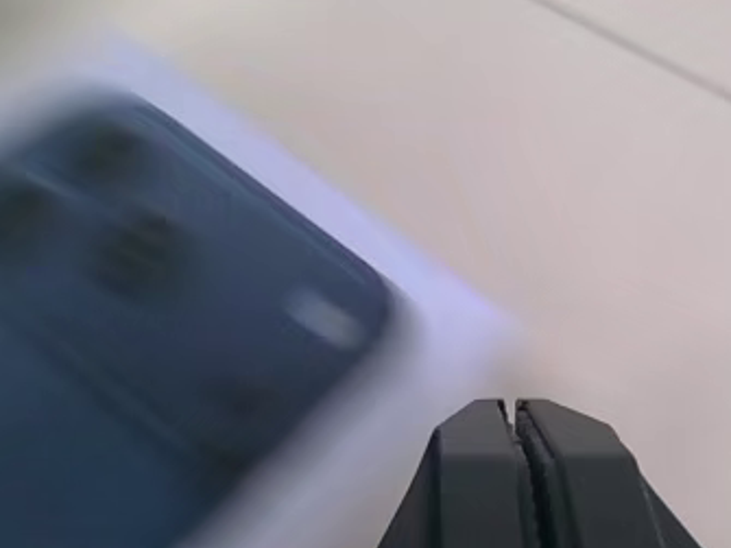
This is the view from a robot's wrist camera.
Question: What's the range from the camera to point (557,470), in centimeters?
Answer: 7.2 centimeters.

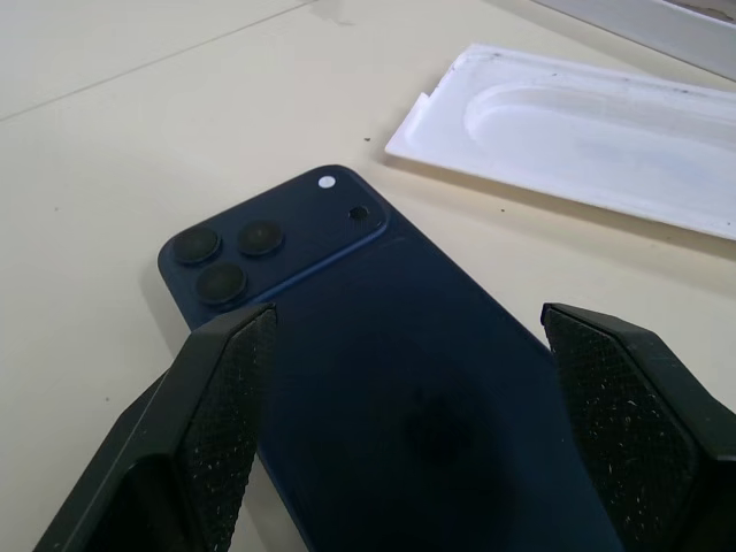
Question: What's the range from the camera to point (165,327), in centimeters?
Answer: 15.3 centimeters.

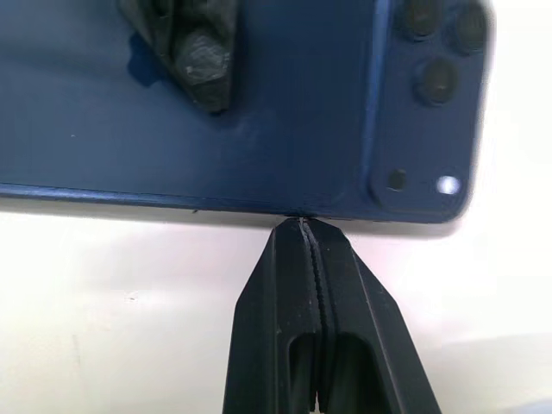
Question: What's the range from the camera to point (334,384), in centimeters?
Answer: 6.1 centimeters.

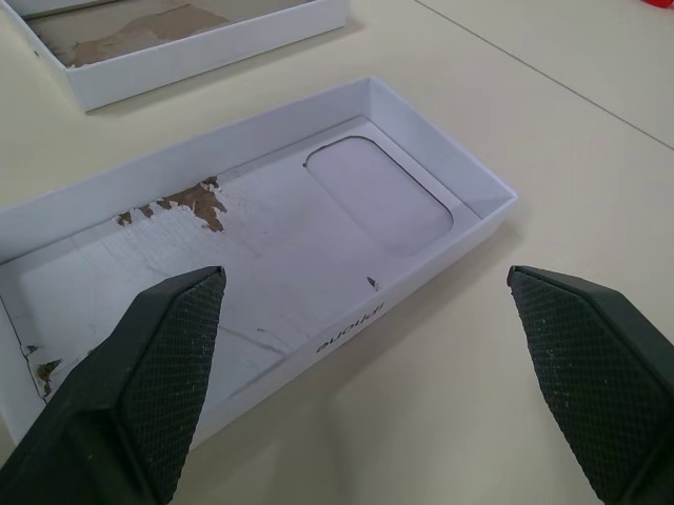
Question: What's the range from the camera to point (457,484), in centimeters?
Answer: 12.8 centimeters.

